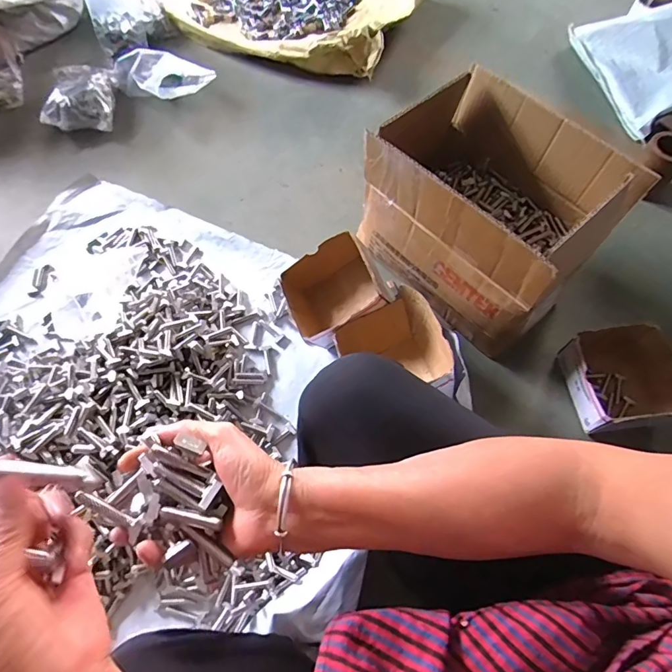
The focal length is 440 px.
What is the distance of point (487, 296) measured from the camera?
66.0cm

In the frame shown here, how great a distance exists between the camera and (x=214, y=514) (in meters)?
0.31

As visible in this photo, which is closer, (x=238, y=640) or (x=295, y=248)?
(x=238, y=640)

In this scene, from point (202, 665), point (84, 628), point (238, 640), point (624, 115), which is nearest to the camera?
point (84, 628)

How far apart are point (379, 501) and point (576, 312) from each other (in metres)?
0.69

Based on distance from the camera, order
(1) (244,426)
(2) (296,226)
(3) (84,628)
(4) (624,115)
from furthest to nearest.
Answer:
(4) (624,115)
(2) (296,226)
(1) (244,426)
(3) (84,628)

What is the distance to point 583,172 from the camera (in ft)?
2.10

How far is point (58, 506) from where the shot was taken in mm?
254

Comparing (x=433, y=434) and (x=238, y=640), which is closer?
(x=238, y=640)

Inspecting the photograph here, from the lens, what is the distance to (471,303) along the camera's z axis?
2.293 feet

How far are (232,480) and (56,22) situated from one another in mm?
1366

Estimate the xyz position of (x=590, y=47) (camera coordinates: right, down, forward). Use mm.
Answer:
(595, -673, 1021)

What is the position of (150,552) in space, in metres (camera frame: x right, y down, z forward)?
(-0.124, 0.145, 0.298)

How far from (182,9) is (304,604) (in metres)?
1.40

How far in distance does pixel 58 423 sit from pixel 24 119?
79.2 centimetres

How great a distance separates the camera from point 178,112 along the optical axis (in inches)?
40.75

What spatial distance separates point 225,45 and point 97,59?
370 millimetres

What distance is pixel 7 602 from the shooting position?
0.693ft

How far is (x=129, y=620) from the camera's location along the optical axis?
23.54 inches

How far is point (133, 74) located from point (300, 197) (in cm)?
50.2

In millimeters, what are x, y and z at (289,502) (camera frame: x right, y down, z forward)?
(-31, 112, 299)

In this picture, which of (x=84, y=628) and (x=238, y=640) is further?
(x=238, y=640)

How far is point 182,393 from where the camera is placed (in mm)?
699
